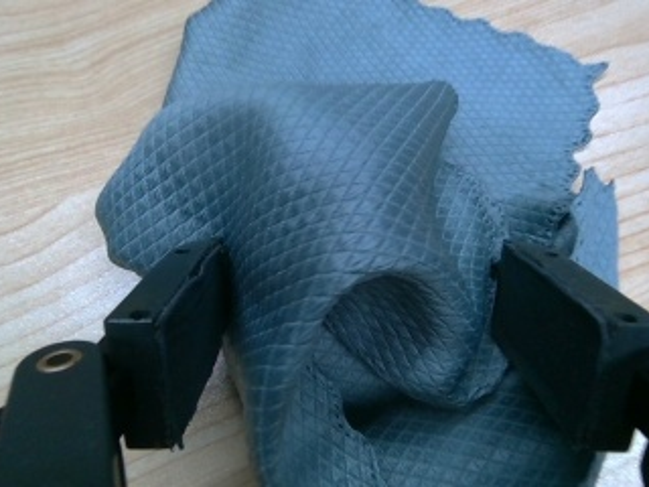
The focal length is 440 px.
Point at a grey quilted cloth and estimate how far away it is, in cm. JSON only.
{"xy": [364, 134], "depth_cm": 7.9}
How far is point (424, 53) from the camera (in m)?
0.138
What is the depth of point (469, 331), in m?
0.086
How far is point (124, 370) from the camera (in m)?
0.063
